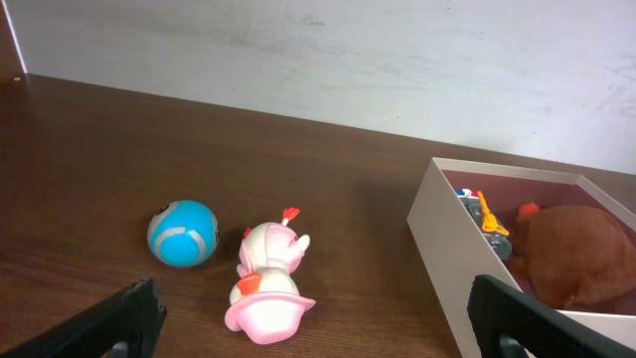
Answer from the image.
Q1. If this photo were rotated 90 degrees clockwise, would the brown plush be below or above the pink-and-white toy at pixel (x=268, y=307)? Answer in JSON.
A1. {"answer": "below"}

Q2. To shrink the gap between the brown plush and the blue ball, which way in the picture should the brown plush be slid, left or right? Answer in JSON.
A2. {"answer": "left"}

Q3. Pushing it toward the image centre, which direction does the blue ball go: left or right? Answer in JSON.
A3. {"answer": "right"}

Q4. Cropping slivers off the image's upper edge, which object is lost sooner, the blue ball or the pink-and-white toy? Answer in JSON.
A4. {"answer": "the blue ball"}

